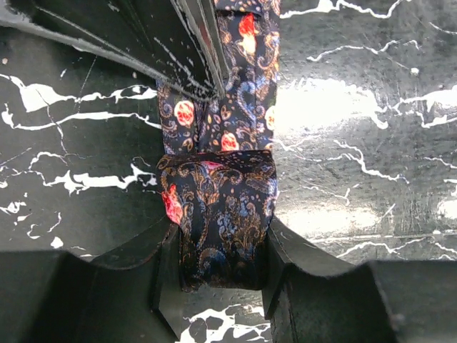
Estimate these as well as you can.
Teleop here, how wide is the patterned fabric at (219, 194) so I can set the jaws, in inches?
1.5 inches.
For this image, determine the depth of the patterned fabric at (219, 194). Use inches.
4.3 inches.
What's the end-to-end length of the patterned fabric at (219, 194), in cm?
5.4 centimeters.
